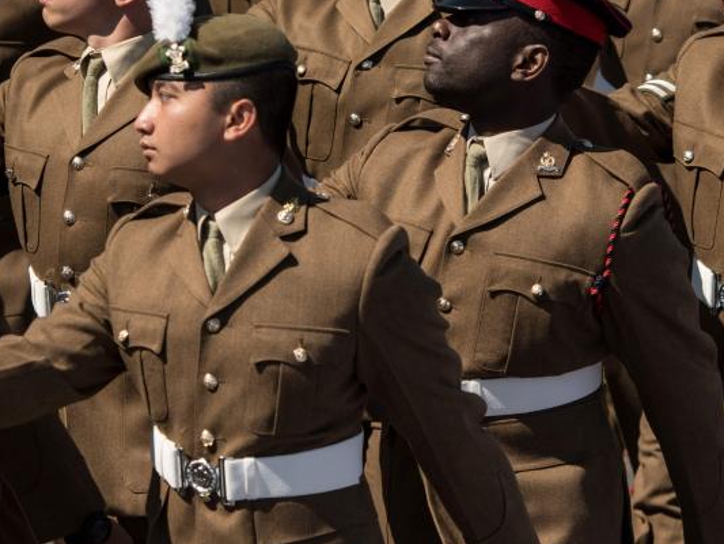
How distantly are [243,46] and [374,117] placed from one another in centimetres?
379

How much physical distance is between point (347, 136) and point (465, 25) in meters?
2.55

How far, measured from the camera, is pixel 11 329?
13.6 m

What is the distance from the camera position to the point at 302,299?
9.93 metres

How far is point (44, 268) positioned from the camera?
42.9 feet

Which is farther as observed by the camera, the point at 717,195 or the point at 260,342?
the point at 717,195

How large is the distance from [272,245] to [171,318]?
0.78ft

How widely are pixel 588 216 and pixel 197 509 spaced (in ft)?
4.73

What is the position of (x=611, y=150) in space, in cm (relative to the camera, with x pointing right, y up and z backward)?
(53, 26, -1146)

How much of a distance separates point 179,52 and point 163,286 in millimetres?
446

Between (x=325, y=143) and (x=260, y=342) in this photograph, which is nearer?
(x=260, y=342)

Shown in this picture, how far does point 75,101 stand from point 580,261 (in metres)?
2.20

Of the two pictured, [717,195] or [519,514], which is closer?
[519,514]

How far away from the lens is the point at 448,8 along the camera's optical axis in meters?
11.4

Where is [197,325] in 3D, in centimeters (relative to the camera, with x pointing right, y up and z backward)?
(-31, -10, -997)

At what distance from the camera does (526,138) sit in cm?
1146

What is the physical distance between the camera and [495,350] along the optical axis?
11375mm

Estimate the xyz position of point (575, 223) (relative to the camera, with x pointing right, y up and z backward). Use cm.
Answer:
(45, 10, -1120)

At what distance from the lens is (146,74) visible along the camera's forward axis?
1017 cm

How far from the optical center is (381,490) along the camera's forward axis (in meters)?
11.8

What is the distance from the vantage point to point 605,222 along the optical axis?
440 inches
